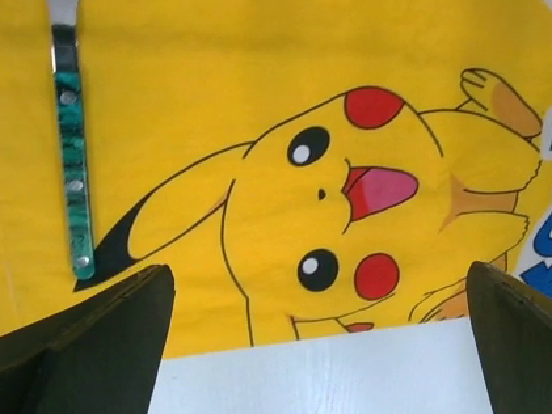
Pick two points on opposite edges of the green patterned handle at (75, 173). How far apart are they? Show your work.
True size ≈ 11.5 cm
Endpoints: (67, 73), (84, 278)
Size in the image = √((84 - 67)² + (278 - 73)²) = 206 px
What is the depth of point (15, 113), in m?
0.253
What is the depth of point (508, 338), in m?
0.116
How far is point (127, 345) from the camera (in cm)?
11.5
